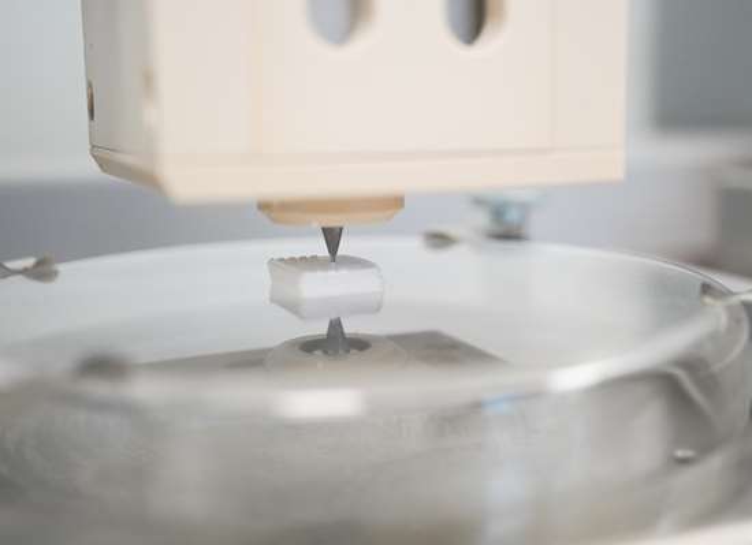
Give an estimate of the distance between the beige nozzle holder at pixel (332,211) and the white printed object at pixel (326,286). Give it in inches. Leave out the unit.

1.3

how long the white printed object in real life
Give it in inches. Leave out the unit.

1.2

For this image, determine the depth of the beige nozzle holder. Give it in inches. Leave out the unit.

14.3

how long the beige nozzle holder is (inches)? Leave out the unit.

1.4

